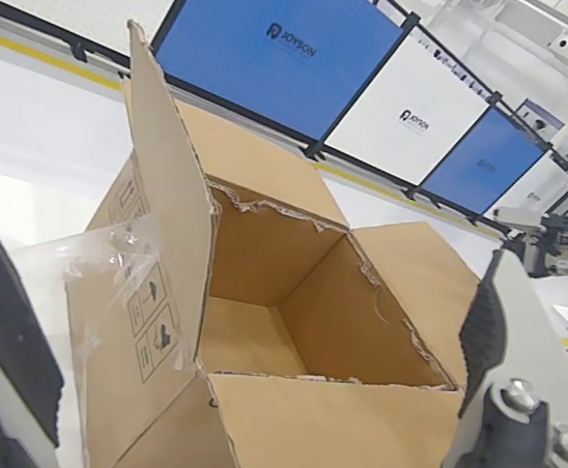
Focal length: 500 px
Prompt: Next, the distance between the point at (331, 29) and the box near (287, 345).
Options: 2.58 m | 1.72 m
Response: 2.58 m

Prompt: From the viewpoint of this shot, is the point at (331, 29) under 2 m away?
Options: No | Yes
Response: No

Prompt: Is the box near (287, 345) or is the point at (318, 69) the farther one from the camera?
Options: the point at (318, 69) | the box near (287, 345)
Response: the point at (318, 69)

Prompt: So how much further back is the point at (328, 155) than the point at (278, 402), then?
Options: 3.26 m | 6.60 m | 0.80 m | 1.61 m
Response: 3.26 m

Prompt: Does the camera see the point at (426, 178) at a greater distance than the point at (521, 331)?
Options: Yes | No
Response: Yes

